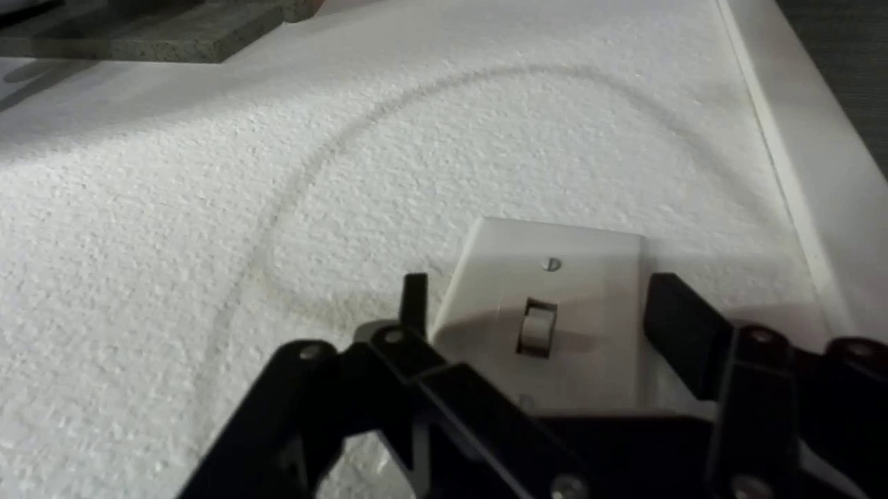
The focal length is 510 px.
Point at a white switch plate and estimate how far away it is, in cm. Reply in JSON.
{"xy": [584, 382], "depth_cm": 15.1}
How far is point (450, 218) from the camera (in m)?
0.225
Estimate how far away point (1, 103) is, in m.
0.381
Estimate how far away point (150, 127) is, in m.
0.324
